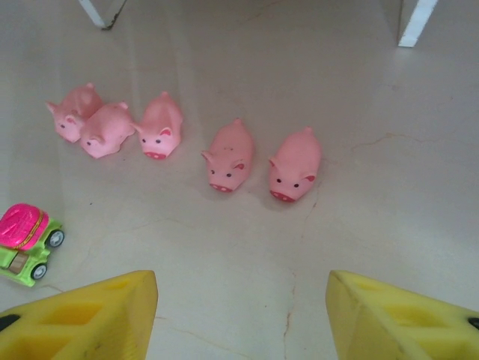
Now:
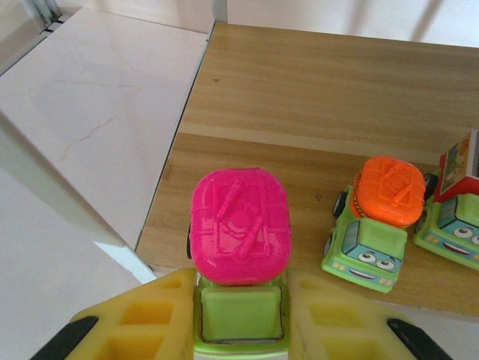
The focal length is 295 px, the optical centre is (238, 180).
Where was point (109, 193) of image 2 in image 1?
out of view
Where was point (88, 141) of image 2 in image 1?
out of view
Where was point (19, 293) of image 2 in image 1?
out of view
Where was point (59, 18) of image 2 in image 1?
out of view
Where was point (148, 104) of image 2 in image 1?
out of view
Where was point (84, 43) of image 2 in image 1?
out of view
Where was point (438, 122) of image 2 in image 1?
out of view
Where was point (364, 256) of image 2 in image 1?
out of view
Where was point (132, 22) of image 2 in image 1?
out of view
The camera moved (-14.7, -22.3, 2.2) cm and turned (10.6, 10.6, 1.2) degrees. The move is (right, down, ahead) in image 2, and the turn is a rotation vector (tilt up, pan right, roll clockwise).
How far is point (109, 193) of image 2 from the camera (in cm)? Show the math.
Same point in image 1: out of view, so can't triangulate
Depth ~ 33.6 cm
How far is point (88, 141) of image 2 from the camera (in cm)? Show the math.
Same point in image 1: out of view, so can't triangulate
Depth ~ 37.4 cm
